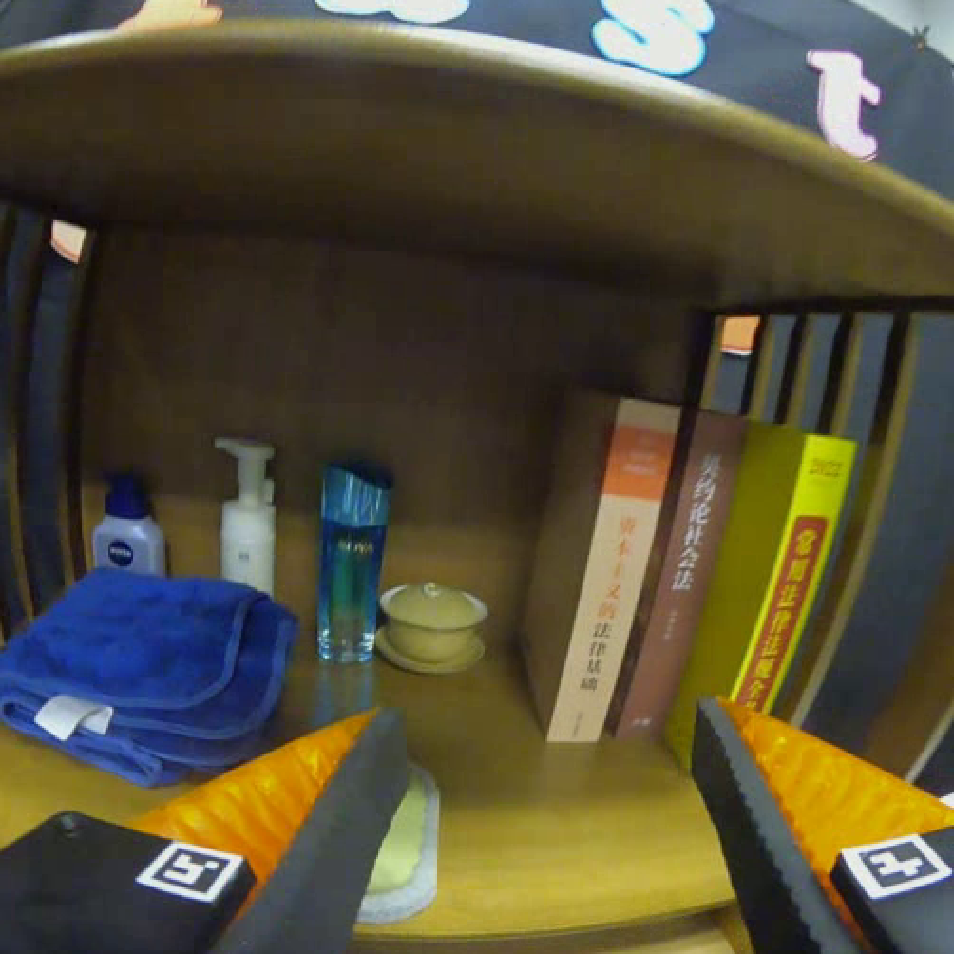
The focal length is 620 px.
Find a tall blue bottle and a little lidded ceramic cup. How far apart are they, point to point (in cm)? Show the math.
Tall blue bottle: at (352, 563), depth ≈ 45.9 cm
Little lidded ceramic cup: at (434, 624), depth ≈ 45.4 cm
Offset in the image plane ≈ 8.2 cm
Depth offset = 45.9 − 45.4 = 0.5 cm
Distance = √(offset in the image plane² + depth offset²) = √(8.2² + 0.5²) = 8.2 cm
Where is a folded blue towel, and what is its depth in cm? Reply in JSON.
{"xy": [143, 673], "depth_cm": 28.5}
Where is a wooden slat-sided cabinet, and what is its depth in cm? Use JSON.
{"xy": [377, 145], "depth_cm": 22.0}
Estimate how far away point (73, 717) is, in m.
0.239
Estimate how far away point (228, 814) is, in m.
0.085
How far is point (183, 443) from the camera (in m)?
0.458
